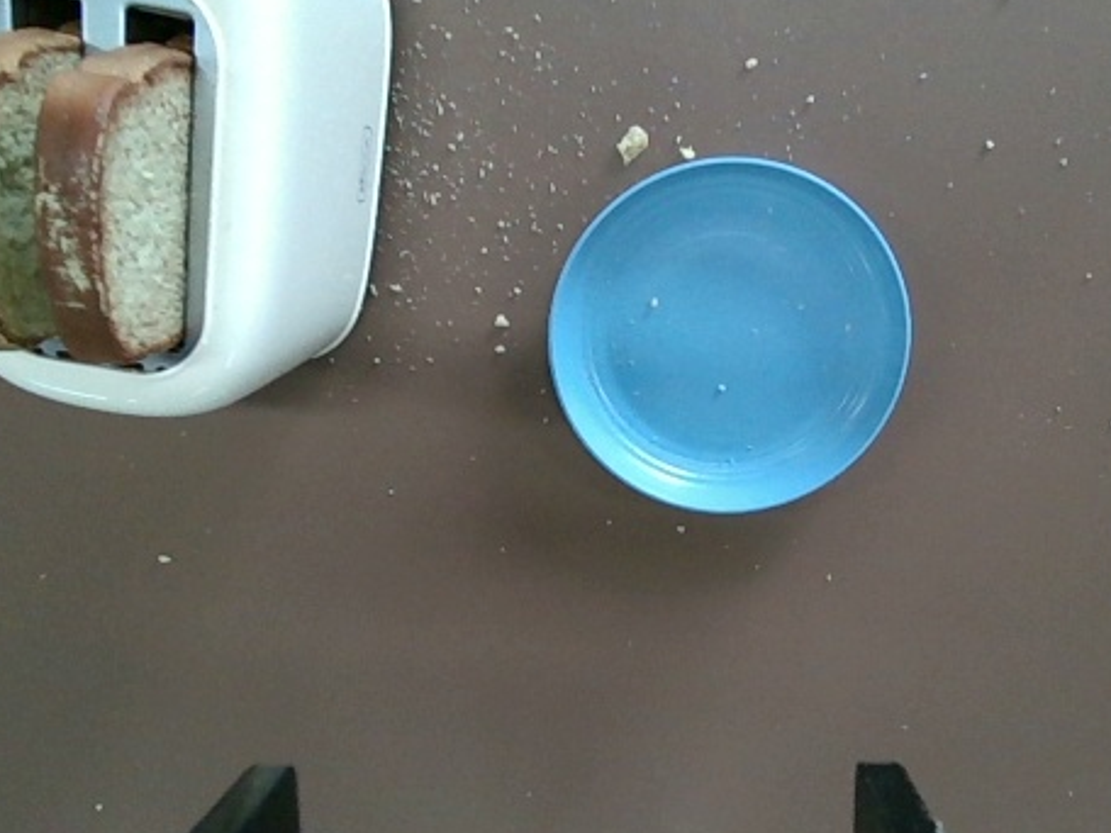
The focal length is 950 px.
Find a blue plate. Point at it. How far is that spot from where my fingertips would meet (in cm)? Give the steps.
Where the fingertips would meet: pixel (579, 783), depth ≈ 16.4 cm
Blue plate: pixel (732, 317), depth ≈ 52.9 cm
Forward = object depth - fingertip depth = 52.9 - 16.4 = 36.5 cm
Right of the fingertips ≈ 6.2 cm
Down from the fingertips ≈ -12.3 cm
Total distance = √(forward² + right² + down²) = √(36.5² + 6.2² + (-12.3)²) = 39.0 cm
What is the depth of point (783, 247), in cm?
51.5
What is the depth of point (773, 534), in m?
0.574
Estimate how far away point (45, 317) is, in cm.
34.6
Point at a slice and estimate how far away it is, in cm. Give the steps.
Location: (113, 142)
Opposite edges: (114, 52), (114, 361)
Size in the image = 361 - 52 = 309 px
Real size ≈ 10.3 cm
Distance = focal length · real size / size in the image = 950 · 10.3 / 309 = 31.7 cm
